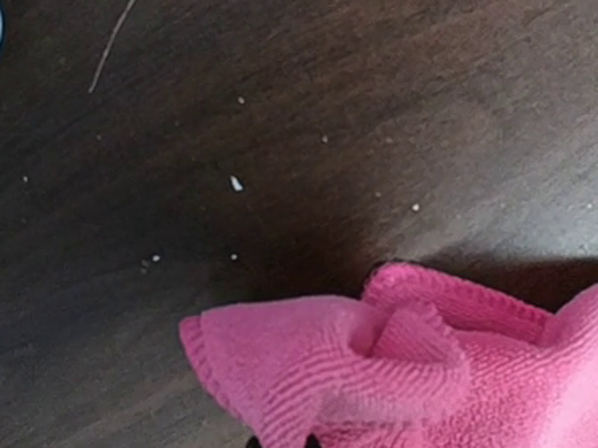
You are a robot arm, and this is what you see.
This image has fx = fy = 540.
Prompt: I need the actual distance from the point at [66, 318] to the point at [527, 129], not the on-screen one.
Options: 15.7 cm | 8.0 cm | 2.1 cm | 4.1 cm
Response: 15.7 cm

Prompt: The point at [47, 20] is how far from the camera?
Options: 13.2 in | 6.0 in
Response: 6.0 in

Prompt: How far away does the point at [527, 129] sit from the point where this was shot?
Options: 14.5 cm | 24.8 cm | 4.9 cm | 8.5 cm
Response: 14.5 cm

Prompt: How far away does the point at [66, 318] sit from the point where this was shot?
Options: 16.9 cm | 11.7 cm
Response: 16.9 cm

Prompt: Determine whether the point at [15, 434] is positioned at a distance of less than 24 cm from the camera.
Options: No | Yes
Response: Yes

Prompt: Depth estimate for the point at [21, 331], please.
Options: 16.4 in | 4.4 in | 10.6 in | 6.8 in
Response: 6.8 in

